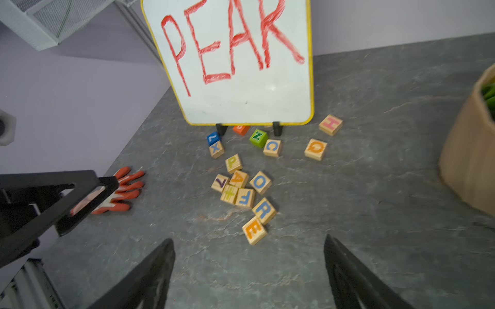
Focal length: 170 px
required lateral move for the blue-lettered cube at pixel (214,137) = left
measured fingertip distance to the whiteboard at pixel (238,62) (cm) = 31.9
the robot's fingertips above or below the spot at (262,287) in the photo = above
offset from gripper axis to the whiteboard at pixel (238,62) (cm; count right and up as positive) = -2.3, 8.1
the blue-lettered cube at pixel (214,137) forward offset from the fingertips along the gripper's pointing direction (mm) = 334
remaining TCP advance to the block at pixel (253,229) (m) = 0.138
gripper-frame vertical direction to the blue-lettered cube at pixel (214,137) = down
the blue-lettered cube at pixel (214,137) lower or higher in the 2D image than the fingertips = higher
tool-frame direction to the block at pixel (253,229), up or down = down
